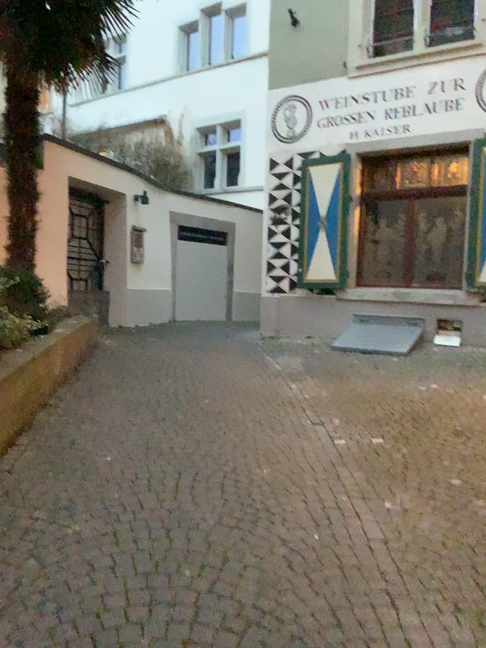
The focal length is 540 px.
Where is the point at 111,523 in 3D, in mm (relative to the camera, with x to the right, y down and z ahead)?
(-584, 925, 2398)

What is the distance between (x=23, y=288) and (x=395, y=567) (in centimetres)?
365

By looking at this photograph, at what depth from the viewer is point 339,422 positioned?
4.20 metres

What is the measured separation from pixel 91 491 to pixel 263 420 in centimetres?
172

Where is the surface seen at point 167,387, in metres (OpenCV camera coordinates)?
(-0.69, 0.65, 4.94)

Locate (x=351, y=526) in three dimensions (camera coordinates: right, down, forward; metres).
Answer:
(0.53, 1.01, 2.59)

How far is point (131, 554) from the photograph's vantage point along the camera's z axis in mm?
2174

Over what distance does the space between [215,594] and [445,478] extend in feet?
5.80

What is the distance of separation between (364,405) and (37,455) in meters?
2.76

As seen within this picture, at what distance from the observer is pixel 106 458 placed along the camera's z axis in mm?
3148

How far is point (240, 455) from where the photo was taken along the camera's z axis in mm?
3361

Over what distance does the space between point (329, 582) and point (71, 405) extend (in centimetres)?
263

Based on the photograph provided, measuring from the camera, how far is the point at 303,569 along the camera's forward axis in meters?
2.19

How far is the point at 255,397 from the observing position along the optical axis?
482 centimetres

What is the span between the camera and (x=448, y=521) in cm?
265

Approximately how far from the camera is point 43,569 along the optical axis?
80.0 inches

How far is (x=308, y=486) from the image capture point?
3008 millimetres
